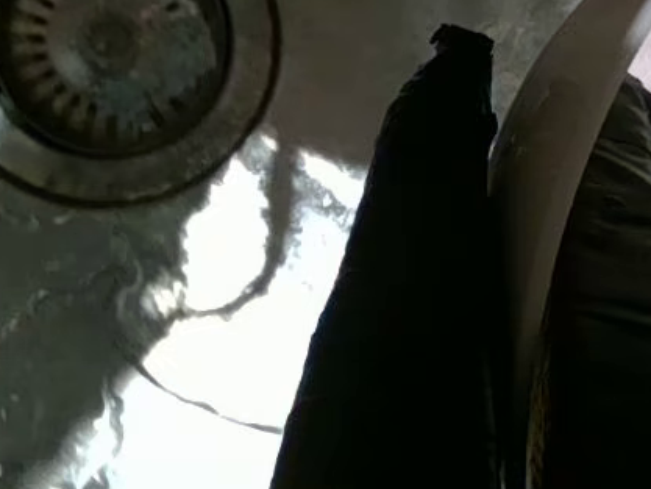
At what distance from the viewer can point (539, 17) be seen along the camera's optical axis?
38.4cm

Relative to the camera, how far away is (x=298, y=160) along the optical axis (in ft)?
1.234

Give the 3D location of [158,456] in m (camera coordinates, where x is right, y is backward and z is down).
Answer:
(-0.060, -0.386, 0.076)

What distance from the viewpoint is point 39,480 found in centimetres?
37.8

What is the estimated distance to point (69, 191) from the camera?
363 mm

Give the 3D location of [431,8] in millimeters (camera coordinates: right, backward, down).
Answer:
(40, -374, -88)

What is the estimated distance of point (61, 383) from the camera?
0.374 m

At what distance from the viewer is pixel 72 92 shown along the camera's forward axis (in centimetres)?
35.8

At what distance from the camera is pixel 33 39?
351 mm

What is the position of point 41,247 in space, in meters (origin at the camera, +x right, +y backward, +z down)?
(-0.097, -0.364, 0.000)

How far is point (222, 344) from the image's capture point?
383mm

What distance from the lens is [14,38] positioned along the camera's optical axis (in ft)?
1.146
